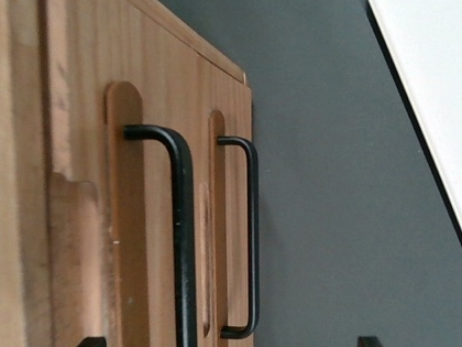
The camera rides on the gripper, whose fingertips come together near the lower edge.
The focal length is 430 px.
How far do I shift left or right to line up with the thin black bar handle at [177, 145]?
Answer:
Approximately 2.7 cm to the left.
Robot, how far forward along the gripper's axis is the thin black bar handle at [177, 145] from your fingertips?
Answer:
I'd say 5.6 cm.
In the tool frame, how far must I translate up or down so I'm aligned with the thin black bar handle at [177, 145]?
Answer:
Move 7.2 cm up.
